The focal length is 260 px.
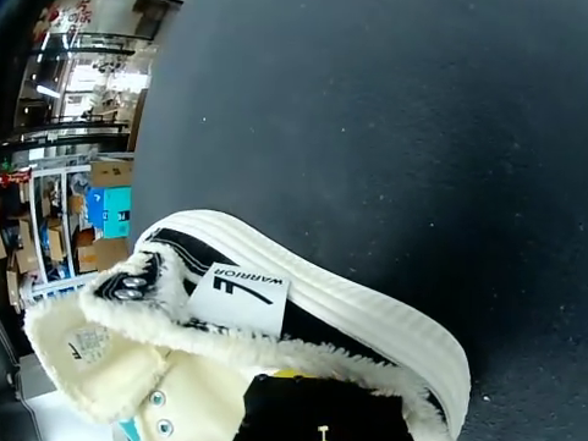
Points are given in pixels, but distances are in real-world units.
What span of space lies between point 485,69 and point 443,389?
0.397 ft

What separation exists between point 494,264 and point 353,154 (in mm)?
73

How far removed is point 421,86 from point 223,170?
0.451ft

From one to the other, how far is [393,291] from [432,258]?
0.073 ft

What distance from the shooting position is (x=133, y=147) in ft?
5.076

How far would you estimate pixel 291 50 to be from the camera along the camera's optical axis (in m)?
0.130

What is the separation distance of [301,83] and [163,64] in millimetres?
323

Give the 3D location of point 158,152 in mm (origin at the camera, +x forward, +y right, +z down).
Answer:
(284, -171, -89)

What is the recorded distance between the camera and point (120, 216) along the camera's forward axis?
1.165 metres

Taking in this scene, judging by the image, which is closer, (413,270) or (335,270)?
(413,270)

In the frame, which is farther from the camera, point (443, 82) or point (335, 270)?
point (335, 270)

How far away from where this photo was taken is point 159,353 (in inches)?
4.91

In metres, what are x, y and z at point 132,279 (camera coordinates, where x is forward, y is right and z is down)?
(0.102, -0.077, 0.025)

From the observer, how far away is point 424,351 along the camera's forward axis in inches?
2.83

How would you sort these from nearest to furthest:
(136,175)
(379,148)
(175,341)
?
1. (175,341)
2. (379,148)
3. (136,175)

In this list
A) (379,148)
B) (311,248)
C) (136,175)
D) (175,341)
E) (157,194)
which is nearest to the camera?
(175,341)

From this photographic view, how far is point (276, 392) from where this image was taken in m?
0.064

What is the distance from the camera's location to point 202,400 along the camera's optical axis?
0.109m

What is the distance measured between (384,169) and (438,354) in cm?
7.5

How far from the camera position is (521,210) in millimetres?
63

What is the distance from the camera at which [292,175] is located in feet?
0.434

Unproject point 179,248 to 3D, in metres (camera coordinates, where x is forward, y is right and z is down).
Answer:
(0.142, -0.069, 0.015)

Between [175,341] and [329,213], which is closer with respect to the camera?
[175,341]
